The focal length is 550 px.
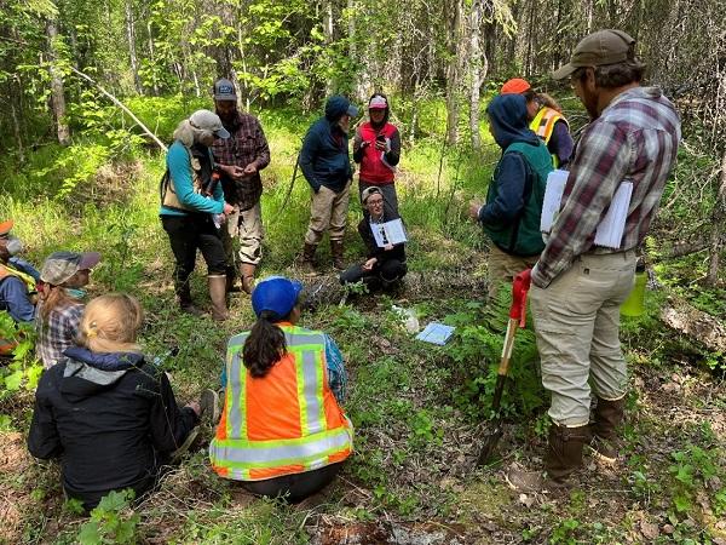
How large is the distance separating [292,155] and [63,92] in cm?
471

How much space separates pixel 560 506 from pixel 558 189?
1666 mm

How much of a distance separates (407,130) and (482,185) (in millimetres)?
2699

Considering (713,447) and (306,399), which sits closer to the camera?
(306,399)

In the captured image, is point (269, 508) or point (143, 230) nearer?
point (269, 508)

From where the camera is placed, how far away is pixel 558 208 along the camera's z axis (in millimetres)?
2775

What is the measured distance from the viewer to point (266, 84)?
23.9 feet

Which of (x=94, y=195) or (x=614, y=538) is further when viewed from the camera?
(x=94, y=195)

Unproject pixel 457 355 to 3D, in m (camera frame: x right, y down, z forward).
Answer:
(0.65, 0.57, 3.72)

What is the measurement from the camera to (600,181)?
243 centimetres

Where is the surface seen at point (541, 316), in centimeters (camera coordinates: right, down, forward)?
(92, 23, 281)

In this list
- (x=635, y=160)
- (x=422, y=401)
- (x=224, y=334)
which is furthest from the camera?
(x=224, y=334)

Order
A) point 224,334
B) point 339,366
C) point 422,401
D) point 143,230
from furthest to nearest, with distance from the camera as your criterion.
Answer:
point 143,230 → point 224,334 → point 422,401 → point 339,366

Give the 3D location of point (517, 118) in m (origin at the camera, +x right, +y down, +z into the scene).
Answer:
(0.99, -0.99, 3.49)

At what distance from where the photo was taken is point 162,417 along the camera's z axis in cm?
295

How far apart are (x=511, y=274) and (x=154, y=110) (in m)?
7.78

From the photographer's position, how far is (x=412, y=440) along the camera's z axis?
3.35 metres

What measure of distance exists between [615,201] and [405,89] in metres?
10.1

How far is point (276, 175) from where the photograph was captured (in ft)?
27.8

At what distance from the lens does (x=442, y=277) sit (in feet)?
19.1

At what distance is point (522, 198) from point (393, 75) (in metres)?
8.44

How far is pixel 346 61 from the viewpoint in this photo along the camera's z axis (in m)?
7.29

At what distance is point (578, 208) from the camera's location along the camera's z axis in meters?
2.50
